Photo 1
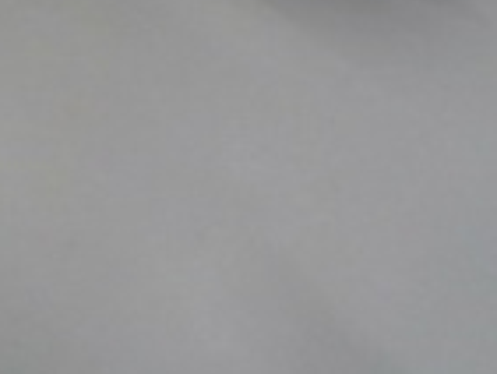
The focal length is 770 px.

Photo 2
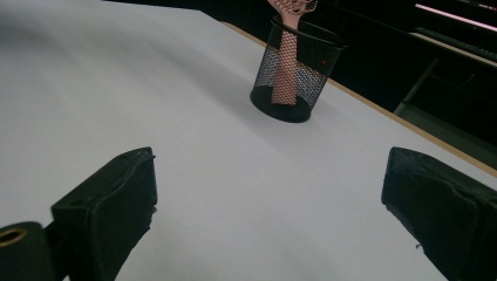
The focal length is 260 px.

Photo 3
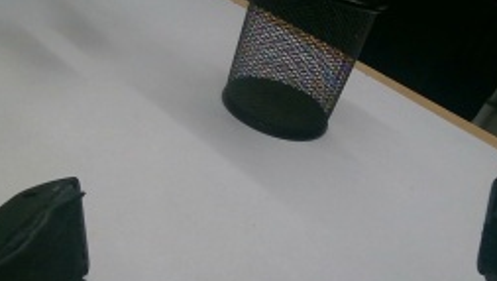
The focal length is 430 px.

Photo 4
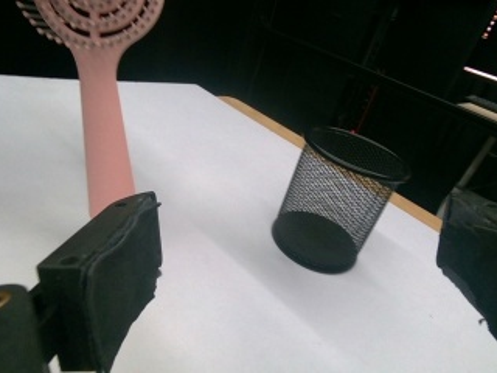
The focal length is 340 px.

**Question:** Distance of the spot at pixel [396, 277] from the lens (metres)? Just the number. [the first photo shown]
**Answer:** 0.189

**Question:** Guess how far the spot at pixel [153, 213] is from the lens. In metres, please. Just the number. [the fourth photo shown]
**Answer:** 0.088

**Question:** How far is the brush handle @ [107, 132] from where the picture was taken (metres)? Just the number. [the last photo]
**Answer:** 0.202

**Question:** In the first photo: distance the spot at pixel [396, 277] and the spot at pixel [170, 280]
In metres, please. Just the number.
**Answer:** 0.058

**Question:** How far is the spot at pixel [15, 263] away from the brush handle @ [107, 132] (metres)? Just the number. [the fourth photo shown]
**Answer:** 0.097

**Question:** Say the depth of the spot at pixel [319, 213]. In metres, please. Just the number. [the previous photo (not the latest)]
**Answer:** 0.237

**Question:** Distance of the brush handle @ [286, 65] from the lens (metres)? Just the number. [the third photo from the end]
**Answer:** 0.272

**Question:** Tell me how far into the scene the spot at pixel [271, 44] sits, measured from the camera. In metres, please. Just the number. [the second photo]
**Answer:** 0.281

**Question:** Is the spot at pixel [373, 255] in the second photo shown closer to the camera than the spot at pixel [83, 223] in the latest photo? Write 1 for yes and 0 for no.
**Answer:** 1

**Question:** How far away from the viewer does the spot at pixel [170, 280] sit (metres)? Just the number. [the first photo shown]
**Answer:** 0.164

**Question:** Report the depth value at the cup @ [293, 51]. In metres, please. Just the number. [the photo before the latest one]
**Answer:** 0.267

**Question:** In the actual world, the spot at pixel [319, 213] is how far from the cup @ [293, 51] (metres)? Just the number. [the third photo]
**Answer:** 0.100

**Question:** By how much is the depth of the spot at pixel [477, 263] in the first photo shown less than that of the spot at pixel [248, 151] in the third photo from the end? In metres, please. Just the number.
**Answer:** 0.035

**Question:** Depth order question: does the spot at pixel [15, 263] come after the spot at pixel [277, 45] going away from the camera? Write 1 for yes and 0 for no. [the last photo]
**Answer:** 0

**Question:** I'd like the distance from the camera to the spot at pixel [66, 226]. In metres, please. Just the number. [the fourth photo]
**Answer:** 0.247

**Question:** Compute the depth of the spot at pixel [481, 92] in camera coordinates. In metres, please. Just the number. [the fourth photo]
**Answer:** 1.346

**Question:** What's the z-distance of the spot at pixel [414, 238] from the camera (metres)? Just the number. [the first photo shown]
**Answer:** 0.201

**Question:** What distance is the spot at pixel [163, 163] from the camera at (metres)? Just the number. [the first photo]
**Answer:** 0.188

